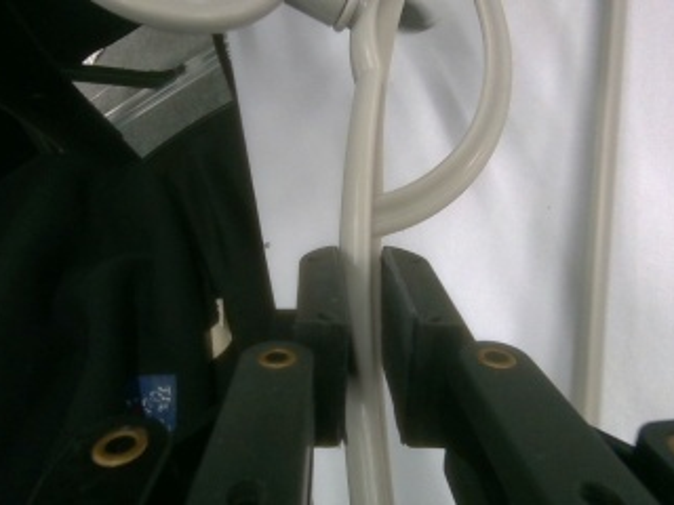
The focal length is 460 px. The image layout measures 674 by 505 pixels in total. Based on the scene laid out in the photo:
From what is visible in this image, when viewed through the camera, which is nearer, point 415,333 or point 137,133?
point 415,333

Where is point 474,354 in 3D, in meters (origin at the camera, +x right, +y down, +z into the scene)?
(0.021, 0.016, 0.071)

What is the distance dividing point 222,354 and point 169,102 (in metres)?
1.35

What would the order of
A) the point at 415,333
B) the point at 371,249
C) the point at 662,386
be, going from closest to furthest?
the point at 415,333
the point at 371,249
the point at 662,386

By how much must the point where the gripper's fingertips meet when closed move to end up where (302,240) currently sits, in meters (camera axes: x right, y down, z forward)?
(-0.020, -0.012, 0.102)

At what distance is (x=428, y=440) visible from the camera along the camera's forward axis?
8.1cm

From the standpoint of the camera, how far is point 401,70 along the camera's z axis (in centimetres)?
22.6

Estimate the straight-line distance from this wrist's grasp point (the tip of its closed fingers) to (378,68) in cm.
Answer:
6.0

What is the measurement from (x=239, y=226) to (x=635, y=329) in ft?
0.64

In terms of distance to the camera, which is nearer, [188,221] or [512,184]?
[512,184]

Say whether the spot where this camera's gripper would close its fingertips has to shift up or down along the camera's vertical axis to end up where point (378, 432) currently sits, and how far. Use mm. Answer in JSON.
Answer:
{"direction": "down", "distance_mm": 32}

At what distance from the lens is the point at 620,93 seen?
7.09 inches

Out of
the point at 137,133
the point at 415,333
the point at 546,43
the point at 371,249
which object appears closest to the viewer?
the point at 415,333

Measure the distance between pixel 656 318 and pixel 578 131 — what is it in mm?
76

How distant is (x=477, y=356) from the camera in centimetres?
7.1

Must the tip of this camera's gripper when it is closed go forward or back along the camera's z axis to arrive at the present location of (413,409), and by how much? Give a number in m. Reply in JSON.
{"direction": "back", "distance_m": 0.033}

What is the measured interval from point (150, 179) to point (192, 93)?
3.847 ft

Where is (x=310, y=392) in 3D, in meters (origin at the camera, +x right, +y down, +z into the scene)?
(-0.004, 0.019, 0.063)

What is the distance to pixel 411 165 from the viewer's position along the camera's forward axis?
0.674ft

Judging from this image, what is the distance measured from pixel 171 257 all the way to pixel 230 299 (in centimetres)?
5.2

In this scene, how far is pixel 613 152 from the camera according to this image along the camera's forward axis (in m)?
0.17

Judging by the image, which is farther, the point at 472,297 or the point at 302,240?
the point at 302,240

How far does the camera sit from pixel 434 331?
0.08 meters

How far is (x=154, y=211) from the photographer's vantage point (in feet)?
0.96

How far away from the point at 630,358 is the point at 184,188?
0.879ft

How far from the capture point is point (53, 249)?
0.893ft

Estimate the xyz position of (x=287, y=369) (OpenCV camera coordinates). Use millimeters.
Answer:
(-7, 17, 67)
